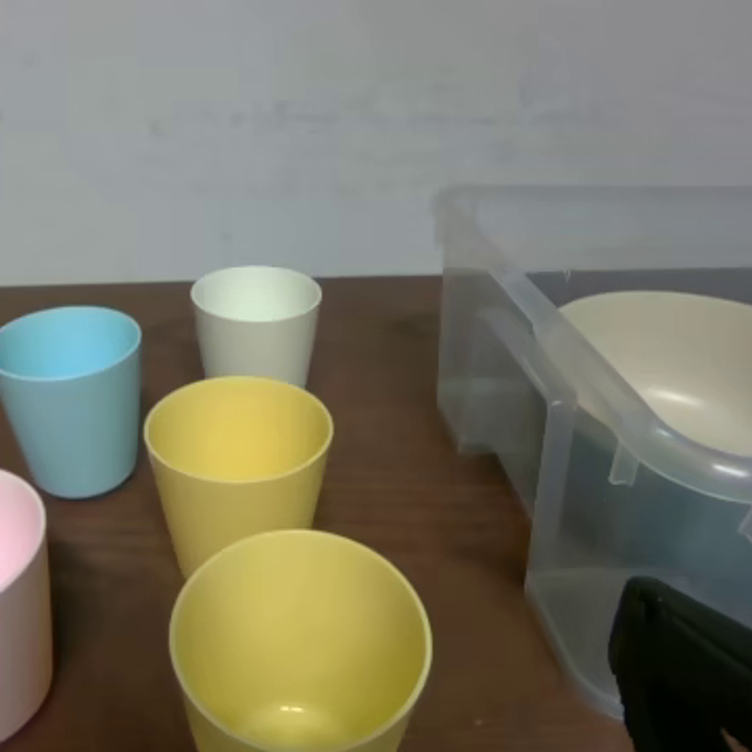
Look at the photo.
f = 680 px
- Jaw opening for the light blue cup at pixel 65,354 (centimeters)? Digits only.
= 6.6
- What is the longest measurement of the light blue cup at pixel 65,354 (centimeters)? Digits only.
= 9.9
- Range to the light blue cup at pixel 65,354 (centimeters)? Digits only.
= 36.4
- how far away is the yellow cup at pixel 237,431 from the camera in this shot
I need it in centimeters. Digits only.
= 31.8
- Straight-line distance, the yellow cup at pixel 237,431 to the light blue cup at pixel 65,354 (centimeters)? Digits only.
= 11.2
